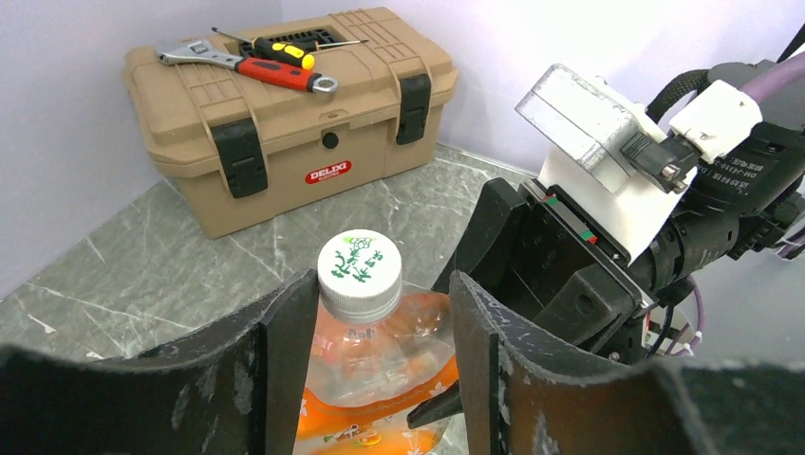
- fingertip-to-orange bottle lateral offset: Left by 0.002 meters
